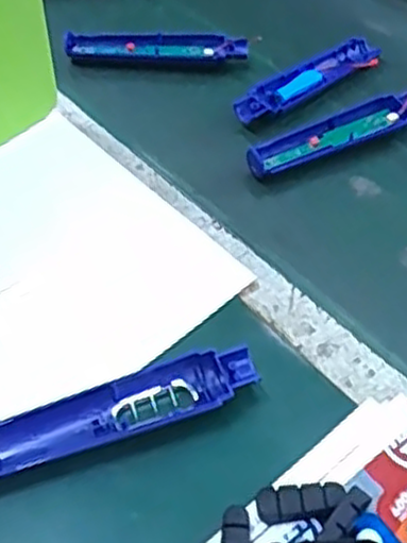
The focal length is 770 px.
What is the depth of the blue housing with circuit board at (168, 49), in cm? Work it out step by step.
Edge pixels: (65, 49), (248, 50)
True size: about 17.9 cm
Size in the image = sqrt((248 - 65)^2 + (50 - 49)^2) = 183 px
Depth = focal length * true size / size in the image = 770 * 17.9 / 183 = 75.3 cm
